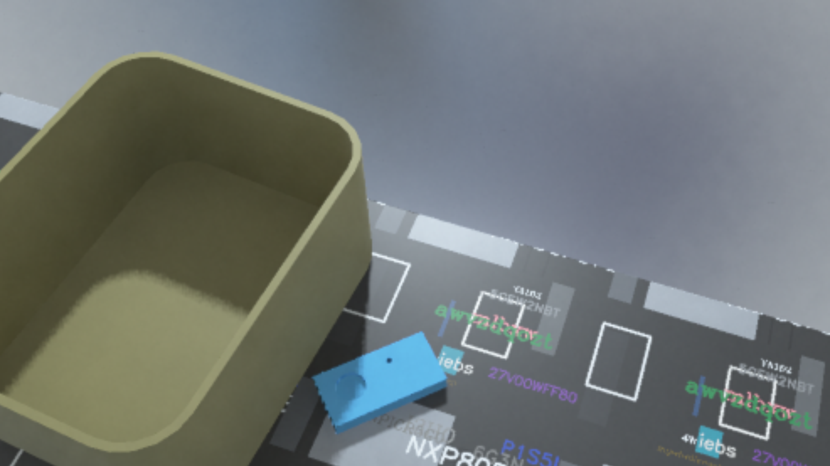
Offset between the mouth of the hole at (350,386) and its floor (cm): 0.5
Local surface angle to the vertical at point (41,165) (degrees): 0
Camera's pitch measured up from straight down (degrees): 35
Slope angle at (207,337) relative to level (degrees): 0
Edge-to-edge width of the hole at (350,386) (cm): 2.3
